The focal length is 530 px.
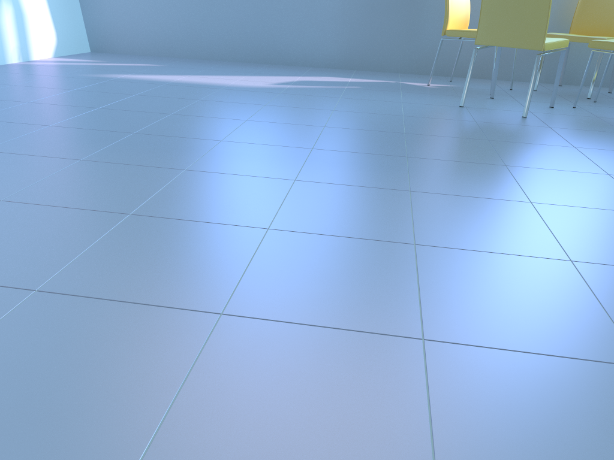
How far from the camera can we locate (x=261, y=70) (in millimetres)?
3997

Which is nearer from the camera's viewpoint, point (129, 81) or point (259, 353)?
point (259, 353)

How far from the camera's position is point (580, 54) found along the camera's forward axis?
400cm

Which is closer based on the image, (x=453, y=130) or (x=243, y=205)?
(x=243, y=205)

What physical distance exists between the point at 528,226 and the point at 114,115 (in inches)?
70.7

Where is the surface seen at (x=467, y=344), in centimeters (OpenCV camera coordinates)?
(27, 19, 89)

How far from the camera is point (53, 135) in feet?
6.55

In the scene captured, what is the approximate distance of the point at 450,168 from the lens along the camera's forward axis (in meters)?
1.85

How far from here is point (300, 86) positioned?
3.37 meters

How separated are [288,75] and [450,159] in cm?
216

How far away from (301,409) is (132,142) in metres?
1.49

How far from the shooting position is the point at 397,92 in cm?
334

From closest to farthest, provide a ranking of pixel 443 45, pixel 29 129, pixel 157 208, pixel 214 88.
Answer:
pixel 157 208
pixel 29 129
pixel 214 88
pixel 443 45

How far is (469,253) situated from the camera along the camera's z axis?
122 centimetres

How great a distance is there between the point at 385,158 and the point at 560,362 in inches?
46.2

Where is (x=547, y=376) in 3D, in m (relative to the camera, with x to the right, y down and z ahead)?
(0.37, 0.23, 0.83)

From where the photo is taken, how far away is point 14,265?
1067mm

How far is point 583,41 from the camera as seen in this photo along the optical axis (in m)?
3.43

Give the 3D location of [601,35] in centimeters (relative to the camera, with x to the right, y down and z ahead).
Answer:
(204, -135, 369)

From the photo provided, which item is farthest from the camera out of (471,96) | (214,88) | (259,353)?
(471,96)

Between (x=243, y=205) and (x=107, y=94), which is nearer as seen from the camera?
(x=243, y=205)

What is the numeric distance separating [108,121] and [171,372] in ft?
5.65

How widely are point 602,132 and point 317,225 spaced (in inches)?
74.2
